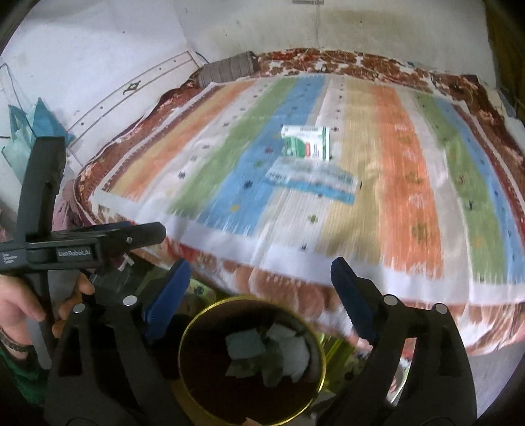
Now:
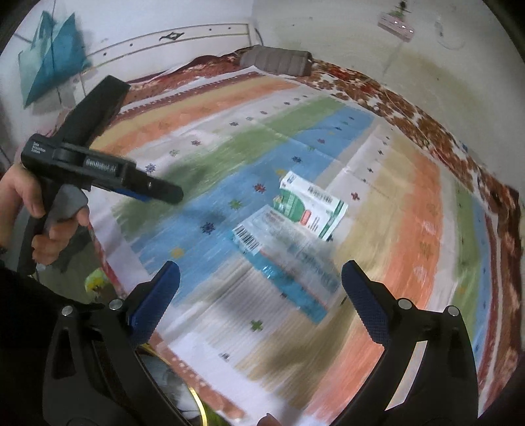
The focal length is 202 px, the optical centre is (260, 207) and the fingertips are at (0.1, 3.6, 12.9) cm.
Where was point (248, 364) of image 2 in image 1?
[322, 246]
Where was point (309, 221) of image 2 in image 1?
[311, 151]
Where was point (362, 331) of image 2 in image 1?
[386, 200]
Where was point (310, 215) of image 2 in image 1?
[309, 146]
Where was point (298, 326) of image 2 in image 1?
[340, 209]
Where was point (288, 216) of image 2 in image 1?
[296, 155]
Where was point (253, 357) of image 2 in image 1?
[323, 239]
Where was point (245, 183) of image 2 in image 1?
[257, 152]
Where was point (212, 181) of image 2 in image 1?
[234, 160]
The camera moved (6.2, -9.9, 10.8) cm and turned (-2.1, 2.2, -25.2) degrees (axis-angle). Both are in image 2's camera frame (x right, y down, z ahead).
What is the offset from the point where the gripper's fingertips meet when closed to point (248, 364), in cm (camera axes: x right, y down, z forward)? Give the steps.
In image 1: (322, 246)
Lens distortion: too large to triangulate
Depth ~ 17.5 cm
Right of the camera ~ -1.3 cm
Down from the camera ~ 17.6 cm
Offset = (right, down, depth) - fingertips = (-1.3, 17.6, 17.5) - (0.1, 3.6, 12.9) = (-1.4, 14.0, 4.6) cm
Between the fingers? no
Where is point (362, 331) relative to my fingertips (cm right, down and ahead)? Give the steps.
In image 1: (386, 200)
Lens distortion: too large to triangulate
Depth ~ 20.8 cm
Right of the camera ~ 13.7 cm
Down from the camera ~ 16.7 cm
Offset = (right, down, depth) - fingertips = (13.7, 16.7, 20.8) - (0.1, 3.6, 12.9) = (13.6, 13.1, 7.9) cm
Between the fingers? no
